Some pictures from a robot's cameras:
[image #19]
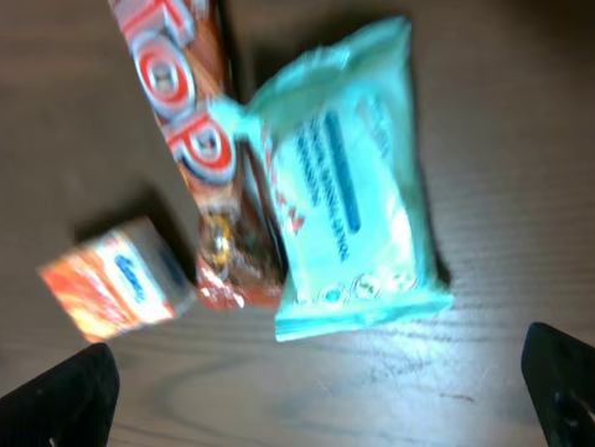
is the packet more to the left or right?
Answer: Left.
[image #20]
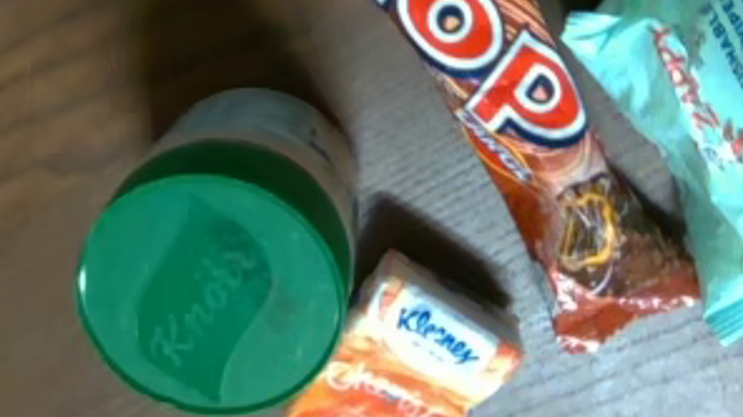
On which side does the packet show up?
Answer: Right.
